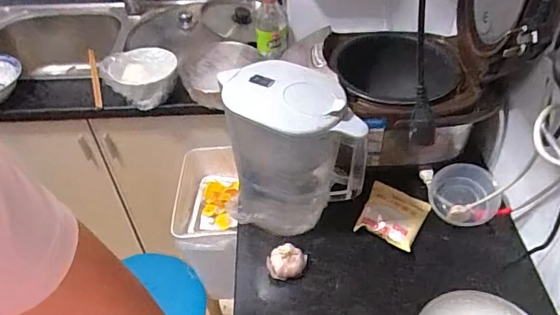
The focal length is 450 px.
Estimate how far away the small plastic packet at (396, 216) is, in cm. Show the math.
Edge pixels: (364, 204), (420, 229)
Actual size ≈ 10.7 cm
Apparent size = √((420 − 364)² + (229 − 204)²) = 61 px
Distance from the camera = focal length × actual size ÷ apparent size = 450 × 10.7 ÷ 61 = 78.9 cm
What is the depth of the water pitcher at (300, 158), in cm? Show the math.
Edge pixels: (290, 62), (290, 236)
Actual size ≈ 27.6 cm
Apparent size = 236 − 62 = 174 px
Distance from the camera = focal length × actual size ÷ apparent size = 450 × 27.6 ÷ 174 = 71.4 cm
